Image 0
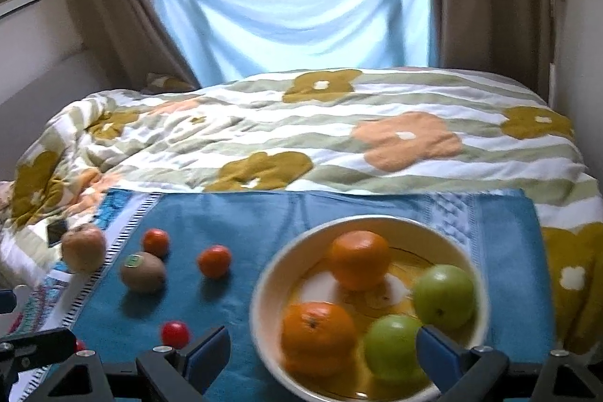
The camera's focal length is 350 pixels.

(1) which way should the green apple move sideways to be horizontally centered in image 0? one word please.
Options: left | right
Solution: left
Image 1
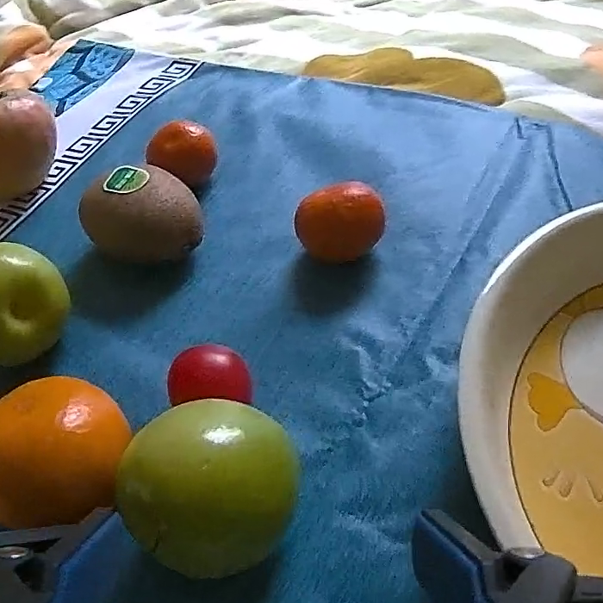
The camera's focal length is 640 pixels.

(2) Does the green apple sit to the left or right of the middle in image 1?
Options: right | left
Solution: left
